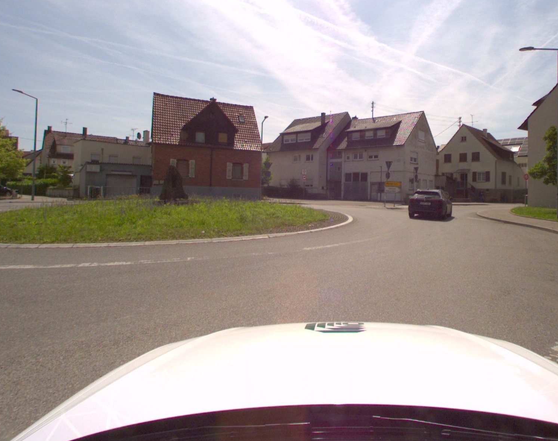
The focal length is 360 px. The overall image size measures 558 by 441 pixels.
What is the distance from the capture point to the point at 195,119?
108ft

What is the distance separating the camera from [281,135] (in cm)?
5181

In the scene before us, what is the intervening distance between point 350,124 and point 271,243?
41.2m

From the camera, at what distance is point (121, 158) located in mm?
43223

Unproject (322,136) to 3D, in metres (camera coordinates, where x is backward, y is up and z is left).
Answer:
(-45.00, 10.58, -5.73)

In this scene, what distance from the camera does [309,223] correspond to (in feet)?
41.0

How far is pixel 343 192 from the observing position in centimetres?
4385

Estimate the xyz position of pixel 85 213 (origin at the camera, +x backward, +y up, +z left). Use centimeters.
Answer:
(-1311, 30, 632)

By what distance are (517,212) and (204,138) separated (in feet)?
83.8

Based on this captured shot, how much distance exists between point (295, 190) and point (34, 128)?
83.3ft

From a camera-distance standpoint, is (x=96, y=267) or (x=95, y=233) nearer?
(x=96, y=267)

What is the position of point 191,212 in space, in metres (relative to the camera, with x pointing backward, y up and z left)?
(-12.51, 0.30, 2.81)

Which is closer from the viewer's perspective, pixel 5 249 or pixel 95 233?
pixel 5 249

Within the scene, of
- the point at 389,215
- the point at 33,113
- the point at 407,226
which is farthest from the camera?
the point at 33,113

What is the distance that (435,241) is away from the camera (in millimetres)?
9516

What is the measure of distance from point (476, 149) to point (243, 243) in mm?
45486

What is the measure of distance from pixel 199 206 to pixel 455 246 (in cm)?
900

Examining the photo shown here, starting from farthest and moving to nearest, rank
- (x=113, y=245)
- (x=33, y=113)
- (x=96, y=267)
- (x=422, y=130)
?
(x=422, y=130)
(x=33, y=113)
(x=113, y=245)
(x=96, y=267)

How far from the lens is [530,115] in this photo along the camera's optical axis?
997 inches

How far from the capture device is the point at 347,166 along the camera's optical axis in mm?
43361

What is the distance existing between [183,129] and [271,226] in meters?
24.9

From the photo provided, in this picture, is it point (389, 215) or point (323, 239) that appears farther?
point (389, 215)

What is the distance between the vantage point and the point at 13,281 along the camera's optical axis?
20.5ft
